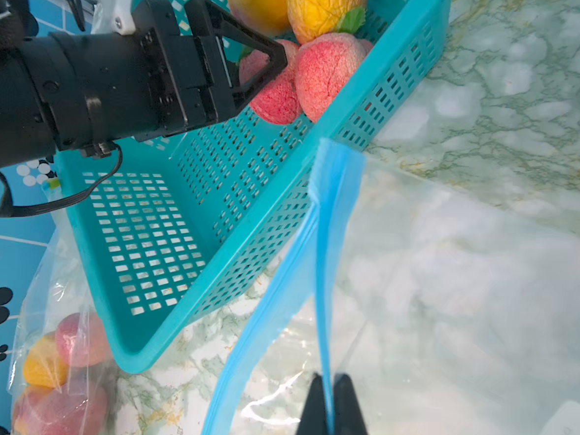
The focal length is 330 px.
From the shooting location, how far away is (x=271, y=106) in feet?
0.918

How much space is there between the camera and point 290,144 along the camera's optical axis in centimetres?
31.7

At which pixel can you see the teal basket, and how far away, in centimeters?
(185, 203), 39.5 centimeters

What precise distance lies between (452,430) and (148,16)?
0.986 ft

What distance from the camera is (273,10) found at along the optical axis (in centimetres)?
28.6

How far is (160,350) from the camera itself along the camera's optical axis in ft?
0.788

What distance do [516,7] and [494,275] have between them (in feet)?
0.581

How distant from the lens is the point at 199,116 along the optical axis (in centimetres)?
20.1

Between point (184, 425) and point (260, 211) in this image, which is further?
point (184, 425)

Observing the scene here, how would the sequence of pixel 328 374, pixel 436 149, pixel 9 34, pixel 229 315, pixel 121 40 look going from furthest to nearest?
pixel 229 315
pixel 436 149
pixel 121 40
pixel 9 34
pixel 328 374

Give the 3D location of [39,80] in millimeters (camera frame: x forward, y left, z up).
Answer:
(172, 122, 63)

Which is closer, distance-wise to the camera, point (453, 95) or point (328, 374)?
point (328, 374)

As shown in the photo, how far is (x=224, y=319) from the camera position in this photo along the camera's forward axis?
0.340 m

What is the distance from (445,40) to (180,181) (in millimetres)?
311

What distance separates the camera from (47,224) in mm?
623

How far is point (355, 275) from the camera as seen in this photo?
0.867 feet

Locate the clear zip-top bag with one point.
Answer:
(492, 301)

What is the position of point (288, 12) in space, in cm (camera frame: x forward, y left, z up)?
(26.8, 0.0, 15.7)

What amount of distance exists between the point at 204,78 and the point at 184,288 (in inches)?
7.31
